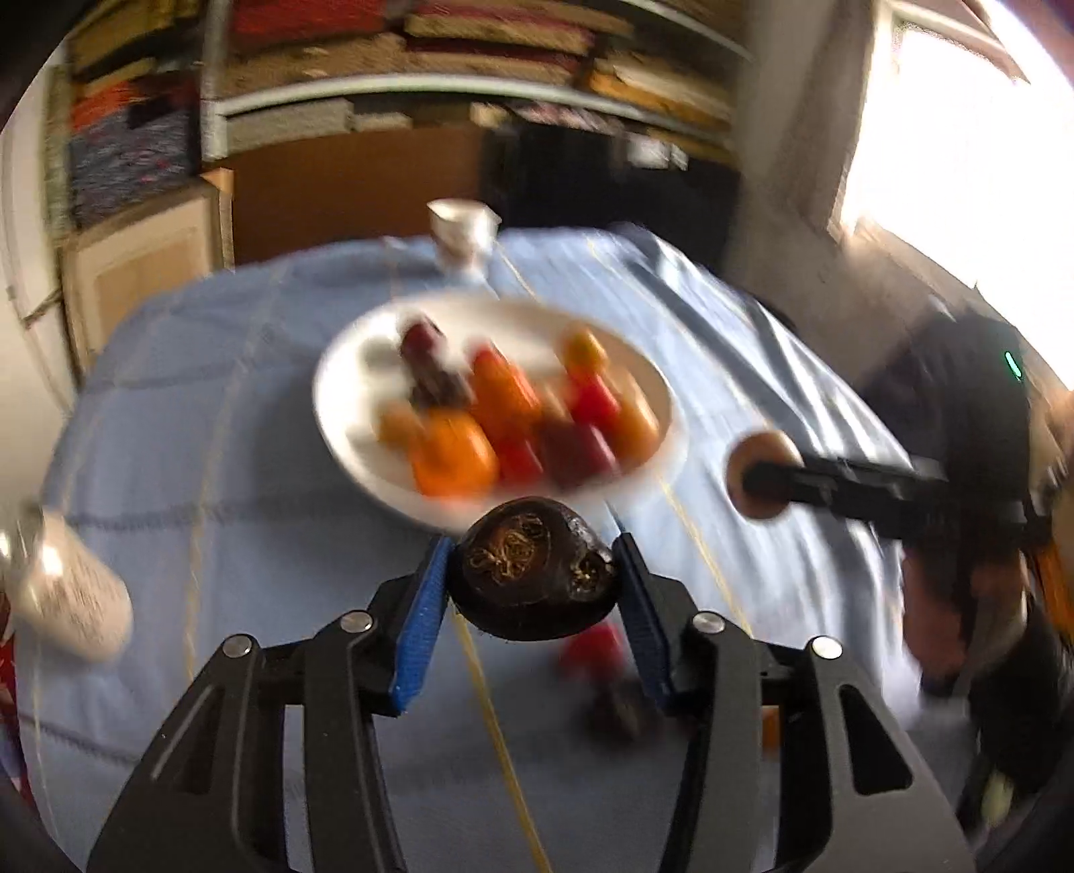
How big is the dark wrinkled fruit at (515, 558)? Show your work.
Actual size ≈ 4.2 cm
Edge pixels: (481, 518), (578, 632)
Apparent size = √((578 - 481)² + (632 - 518)²) = 150 px
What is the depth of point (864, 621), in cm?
20.4
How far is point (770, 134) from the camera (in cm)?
109.4
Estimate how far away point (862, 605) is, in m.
0.213
